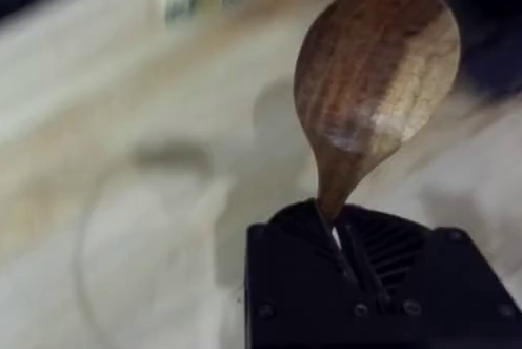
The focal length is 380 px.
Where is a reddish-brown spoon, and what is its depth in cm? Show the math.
Location: (377, 63)
Edges: (306, 35), (411, 136)
Size in pixels = √((411 - 306)² + (136 - 35)²) = 146 px
Real size ≈ 6.4 cm
Distance = focal length · real size / size in pixels = 380 · 6.4 / 146 = 16.7 cm
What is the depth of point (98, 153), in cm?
36.8
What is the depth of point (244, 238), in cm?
37.2
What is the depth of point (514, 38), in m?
0.317
